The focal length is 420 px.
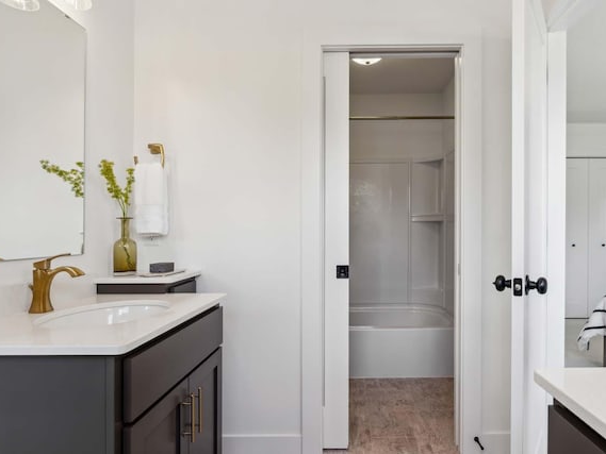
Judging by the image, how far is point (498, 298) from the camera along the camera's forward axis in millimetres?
2175

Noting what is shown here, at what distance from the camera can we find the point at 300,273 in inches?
86.0

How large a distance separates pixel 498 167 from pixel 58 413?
2.14 meters

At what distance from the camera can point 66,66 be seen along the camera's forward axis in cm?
166

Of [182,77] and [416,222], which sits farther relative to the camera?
[416,222]

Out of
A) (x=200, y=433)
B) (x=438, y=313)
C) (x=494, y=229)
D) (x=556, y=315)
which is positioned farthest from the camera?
(x=438, y=313)

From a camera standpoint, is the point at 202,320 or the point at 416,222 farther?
the point at 416,222

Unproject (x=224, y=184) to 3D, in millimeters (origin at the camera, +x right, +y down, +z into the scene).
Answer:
(-419, -226, 2197)

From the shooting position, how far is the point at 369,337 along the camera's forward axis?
3265 mm

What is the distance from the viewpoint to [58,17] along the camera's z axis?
161 cm

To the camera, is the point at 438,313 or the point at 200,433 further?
the point at 438,313

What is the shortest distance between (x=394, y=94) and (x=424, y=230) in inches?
55.6

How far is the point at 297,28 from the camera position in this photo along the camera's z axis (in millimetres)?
2195

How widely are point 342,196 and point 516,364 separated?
1126 millimetres

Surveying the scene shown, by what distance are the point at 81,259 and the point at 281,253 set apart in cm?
94

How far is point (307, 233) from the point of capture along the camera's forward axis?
7.12 feet

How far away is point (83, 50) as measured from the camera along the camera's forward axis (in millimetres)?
1770

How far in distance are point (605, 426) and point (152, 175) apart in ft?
6.43

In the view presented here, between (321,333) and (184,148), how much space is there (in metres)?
1.22

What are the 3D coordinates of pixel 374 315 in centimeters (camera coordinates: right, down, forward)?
(72, 89, 419)

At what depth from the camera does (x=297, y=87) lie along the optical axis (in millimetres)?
2195

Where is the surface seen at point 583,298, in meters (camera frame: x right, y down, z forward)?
(1.74, 0.44, 2.62)

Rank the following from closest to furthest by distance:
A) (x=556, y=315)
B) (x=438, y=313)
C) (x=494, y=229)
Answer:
(x=556, y=315) → (x=494, y=229) → (x=438, y=313)
